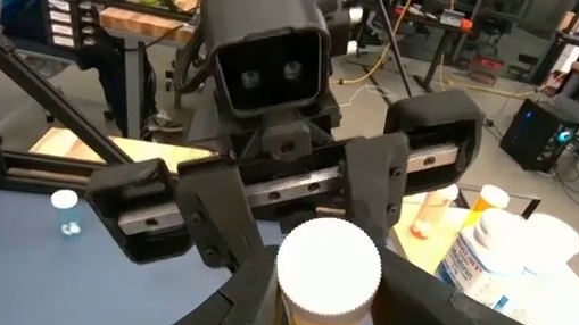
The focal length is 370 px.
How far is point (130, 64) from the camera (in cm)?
144.5
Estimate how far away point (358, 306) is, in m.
0.085
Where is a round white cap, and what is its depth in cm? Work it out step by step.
Location: (496, 197)
Endpoints: (482, 187), (508, 205)
Apparent span = √((508 - 482)² + (205 - 187)²) = 32 px
Real span ≈ 3.0 cm
Depth = focal length · real span / apparent span = 370 · 3.0 / 32 = 34.7 cm
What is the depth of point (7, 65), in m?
0.425
